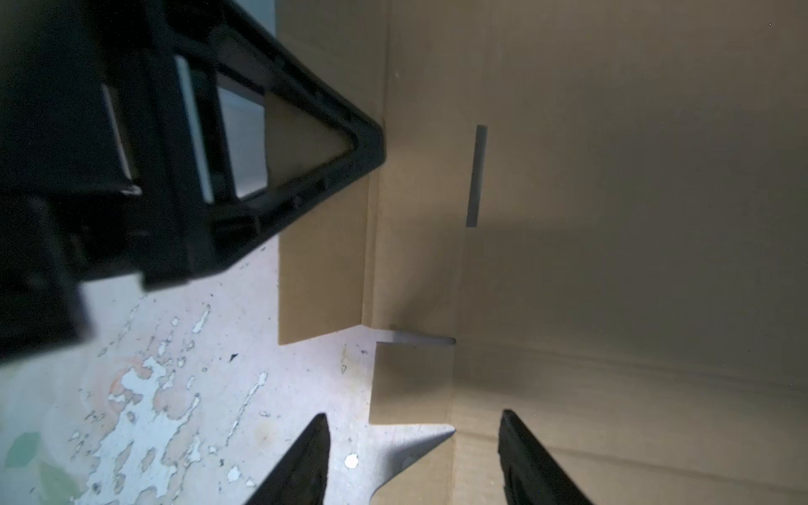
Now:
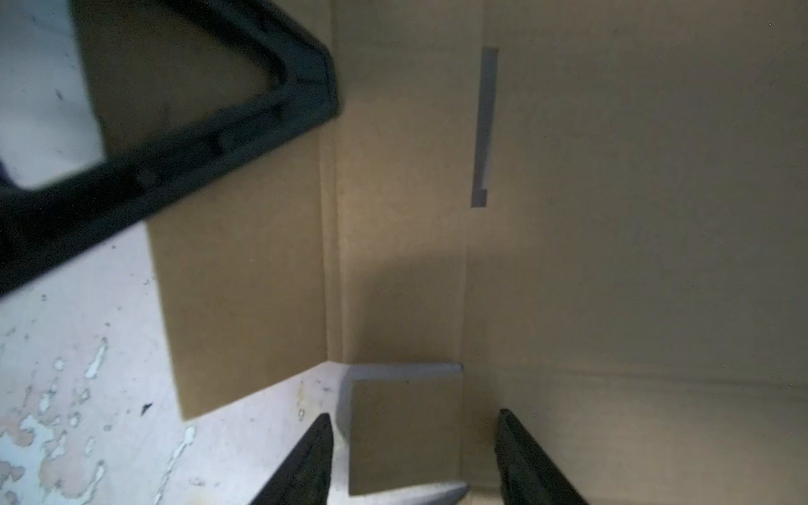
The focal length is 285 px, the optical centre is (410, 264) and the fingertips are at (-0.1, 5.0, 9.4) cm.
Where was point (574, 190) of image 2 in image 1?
[539, 222]
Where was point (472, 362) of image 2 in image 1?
[462, 337]
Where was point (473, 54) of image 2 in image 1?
[470, 128]
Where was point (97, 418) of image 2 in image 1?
[198, 361]
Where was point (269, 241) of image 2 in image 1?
[338, 243]
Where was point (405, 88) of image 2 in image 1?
[427, 151]
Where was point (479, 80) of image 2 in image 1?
[475, 148]
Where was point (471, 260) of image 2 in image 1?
[465, 263]
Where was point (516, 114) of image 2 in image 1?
[497, 166]
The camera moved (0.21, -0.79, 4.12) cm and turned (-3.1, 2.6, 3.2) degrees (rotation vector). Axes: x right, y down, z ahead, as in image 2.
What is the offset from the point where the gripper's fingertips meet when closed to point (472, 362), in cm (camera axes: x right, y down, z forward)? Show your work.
Match in image 1: (462, 337)
Lens distortion: small
Without the rotation = (462, 337) rotated by (3.1, -2.6, -3.2) degrees = (452, 318)
Parallax in y = 318 - 362 = -44 px
Pixels from centre = 318 - 264 = 54 px
Depth = (focal length × move down - pixels from centre × move ahead) / parallax = (285 × (-0.79) - 54 × 4.12) / (-44) = (-225.15 - 222.48) / (-44) = -447.63 / (-44) = 10.2 cm
Right of the camera ≈ 2.2 cm
Down from the camera ≈ 3.3 cm
Offset = (right, down, depth) - fingertips = (2.2, 3.3, 10.2) - (-0.1, 5.0, 9.4) = (2.3, -1.7, 0.8) cm
Would the fingertips close on that exact spot? maybe
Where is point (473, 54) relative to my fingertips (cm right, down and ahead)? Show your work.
Match in image 1: (470, 128)
Lens distortion: small
Without the rotation = (470, 128) rotated by (3.1, -2.6, -3.2) degrees = (450, 107)
Parallax in y = 107 - 54 = 53 px
Pixels from centre = 107 - 264 = -157 px
Depth = (focal length × move down - pixels from centre × move ahead) / parallax = (285 × (-0.79) - (-157) × 4.12) / 53 = (-225.15 - (-646.84)) / 53 = 421.69 / 53 = 8.0 cm
Right of the camera ≈ 1.8 cm
Down from the camera ≈ -5.5 cm
Offset = (right, down, depth) - fingertips = (1.8, -5.5, 8.0) - (-0.1, 5.0, 9.4) = (1.9, -10.5, -1.4) cm
Would the fingertips close on that exact spot? no
